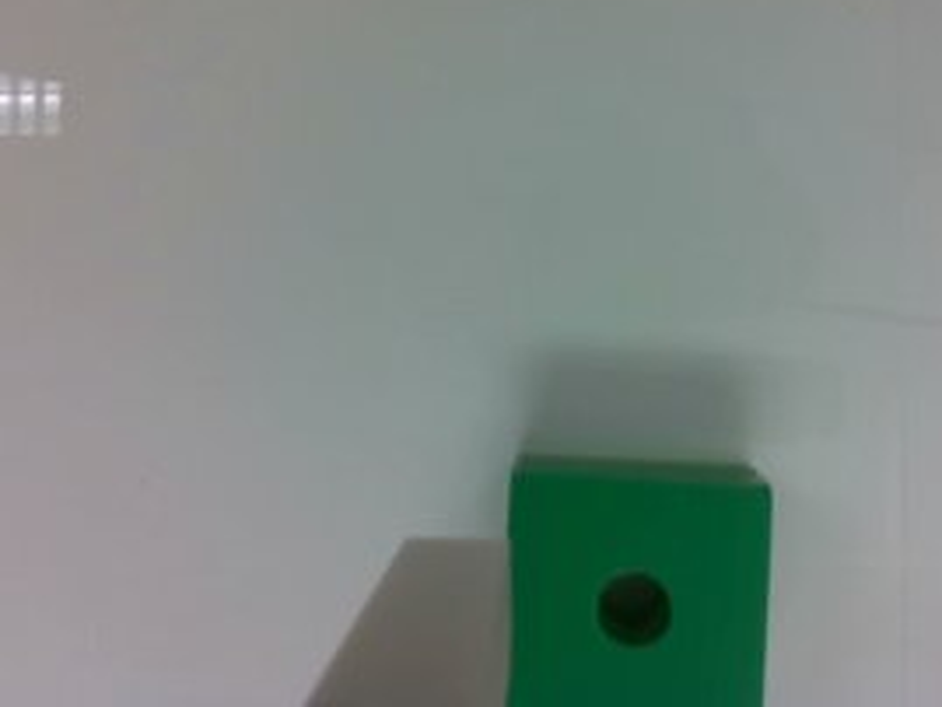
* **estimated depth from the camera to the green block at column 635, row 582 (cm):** 25.9
